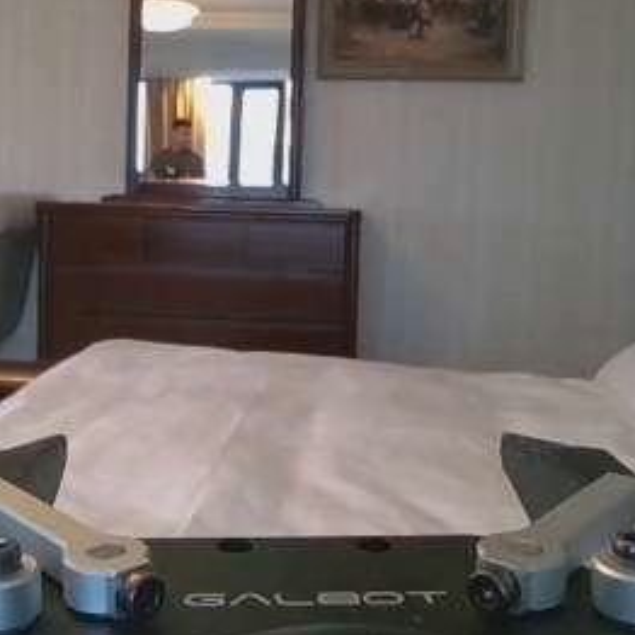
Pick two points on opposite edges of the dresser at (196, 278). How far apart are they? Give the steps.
Physical size ≈ 108.3 cm
Opposite edges: (42, 278), (357, 278)
Size in pixels = 357 − 42 = 315 px
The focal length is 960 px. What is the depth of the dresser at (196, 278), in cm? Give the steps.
Depth = focal length × physical size / size in pixels = 960 × 108.3 / 315 = 330.1 cm
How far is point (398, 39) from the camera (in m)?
3.55
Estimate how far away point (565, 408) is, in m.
1.48
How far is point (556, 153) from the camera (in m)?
3.51
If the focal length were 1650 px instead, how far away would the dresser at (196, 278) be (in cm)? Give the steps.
Depth = focal length × physical size / size in pixels = 1650 × 108.3 / 315 = 567.3 cm
